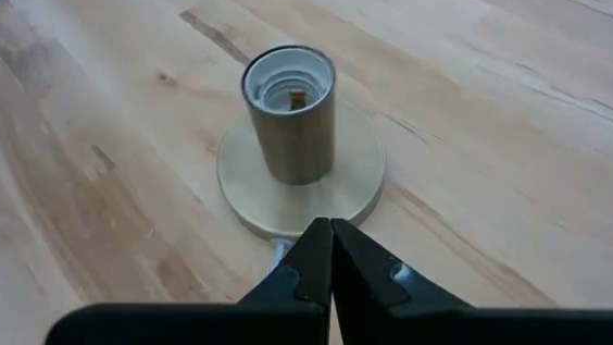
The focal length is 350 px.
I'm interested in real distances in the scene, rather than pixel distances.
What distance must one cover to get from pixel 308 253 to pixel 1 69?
1.117 feet

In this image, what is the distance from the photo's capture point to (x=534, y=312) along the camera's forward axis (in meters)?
0.035

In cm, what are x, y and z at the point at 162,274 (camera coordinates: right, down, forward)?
(-7.9, 5.6, 18.9)

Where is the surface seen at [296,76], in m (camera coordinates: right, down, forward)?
(-0.005, -0.042, 0.154)

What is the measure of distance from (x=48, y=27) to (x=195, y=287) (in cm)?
28.4

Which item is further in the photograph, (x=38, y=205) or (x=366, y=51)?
(x=366, y=51)

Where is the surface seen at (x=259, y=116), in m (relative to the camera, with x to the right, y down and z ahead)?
(-0.020, -0.024, 0.150)

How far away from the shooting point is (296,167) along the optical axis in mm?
180

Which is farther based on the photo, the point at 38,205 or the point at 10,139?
the point at 10,139

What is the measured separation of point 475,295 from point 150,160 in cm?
20.4

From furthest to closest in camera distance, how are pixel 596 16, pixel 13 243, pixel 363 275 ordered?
pixel 596 16
pixel 13 243
pixel 363 275

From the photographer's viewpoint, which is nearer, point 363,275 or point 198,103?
point 363,275

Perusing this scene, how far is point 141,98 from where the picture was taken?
10.00 inches

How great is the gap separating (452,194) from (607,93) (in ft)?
0.431

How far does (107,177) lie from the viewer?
22.2cm

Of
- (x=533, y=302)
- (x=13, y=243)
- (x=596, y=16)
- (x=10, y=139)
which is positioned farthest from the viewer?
(x=596, y=16)

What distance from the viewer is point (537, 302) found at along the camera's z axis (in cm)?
17.2

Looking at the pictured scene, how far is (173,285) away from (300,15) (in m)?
0.225

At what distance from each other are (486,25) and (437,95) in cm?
8.3

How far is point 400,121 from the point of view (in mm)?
229

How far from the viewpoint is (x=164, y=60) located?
273 mm

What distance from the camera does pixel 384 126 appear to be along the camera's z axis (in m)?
0.228

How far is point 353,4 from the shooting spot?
29.0 centimetres
